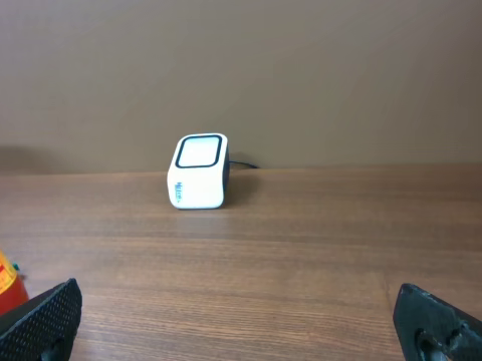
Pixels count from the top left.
Report fingertip-to-white barcode scanner range. No need to be exact.
Answer:
17 inches
